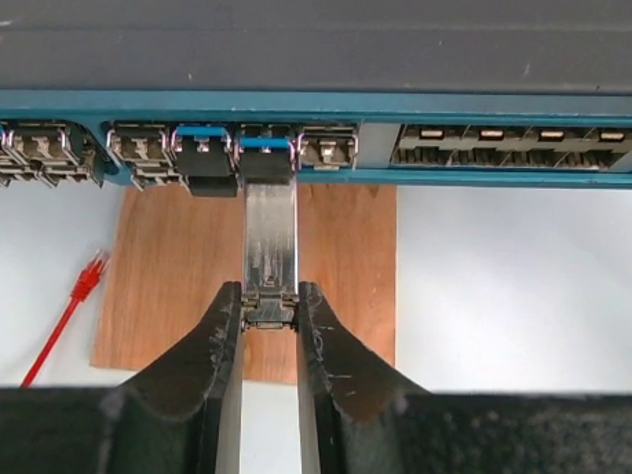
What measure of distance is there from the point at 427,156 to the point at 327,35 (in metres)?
0.04

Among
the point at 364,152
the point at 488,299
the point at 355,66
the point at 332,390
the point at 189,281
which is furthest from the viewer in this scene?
the point at 488,299

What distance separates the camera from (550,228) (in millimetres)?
445

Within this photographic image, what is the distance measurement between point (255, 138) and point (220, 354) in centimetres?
4.9

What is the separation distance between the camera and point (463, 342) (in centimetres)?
41.0

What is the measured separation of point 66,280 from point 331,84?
1.163 ft

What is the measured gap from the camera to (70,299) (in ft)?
1.31

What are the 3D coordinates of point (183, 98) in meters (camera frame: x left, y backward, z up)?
(0.029, -0.114, 0.030)

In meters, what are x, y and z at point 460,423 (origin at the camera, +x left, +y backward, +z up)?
(-0.009, -0.034, -0.012)

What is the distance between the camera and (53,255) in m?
0.41

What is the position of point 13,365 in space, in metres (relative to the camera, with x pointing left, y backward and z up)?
(0.223, -0.380, -0.095)

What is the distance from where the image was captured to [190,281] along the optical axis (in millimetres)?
393

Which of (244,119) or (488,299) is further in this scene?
(488,299)

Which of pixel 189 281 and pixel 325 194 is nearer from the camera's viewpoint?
pixel 189 281

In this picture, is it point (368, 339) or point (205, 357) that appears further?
point (368, 339)

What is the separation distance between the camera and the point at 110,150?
0.12 meters

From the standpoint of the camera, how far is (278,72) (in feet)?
0.38

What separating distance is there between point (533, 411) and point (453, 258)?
40.7 centimetres

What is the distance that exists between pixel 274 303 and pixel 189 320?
0.878 feet

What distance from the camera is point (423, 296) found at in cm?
41.9

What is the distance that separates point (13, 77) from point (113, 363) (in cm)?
30.3

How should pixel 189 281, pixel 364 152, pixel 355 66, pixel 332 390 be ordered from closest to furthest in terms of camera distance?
pixel 332 390 < pixel 355 66 < pixel 364 152 < pixel 189 281

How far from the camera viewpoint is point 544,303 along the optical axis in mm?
424
